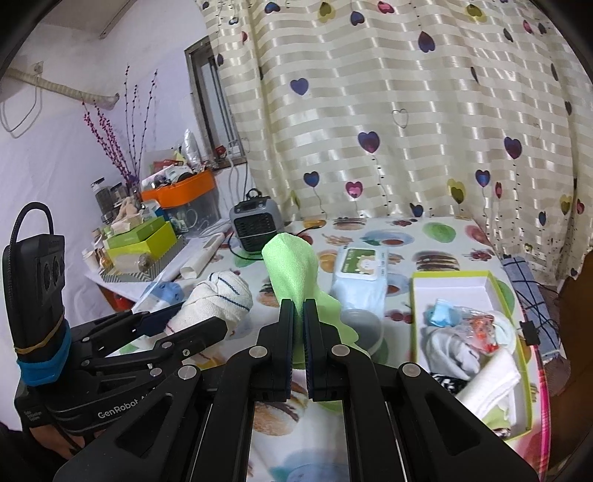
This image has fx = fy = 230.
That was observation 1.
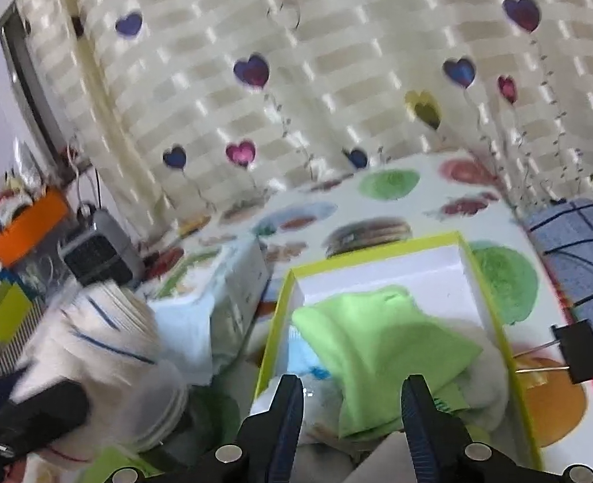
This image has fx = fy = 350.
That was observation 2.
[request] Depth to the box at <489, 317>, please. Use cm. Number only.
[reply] 19.2
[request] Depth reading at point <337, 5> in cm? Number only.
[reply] 44.4
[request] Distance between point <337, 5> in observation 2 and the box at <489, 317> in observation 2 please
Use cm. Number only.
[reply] 48.2
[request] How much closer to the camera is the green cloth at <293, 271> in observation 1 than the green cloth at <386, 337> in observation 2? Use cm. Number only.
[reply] 2.4
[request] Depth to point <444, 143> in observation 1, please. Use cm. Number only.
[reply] 46.2
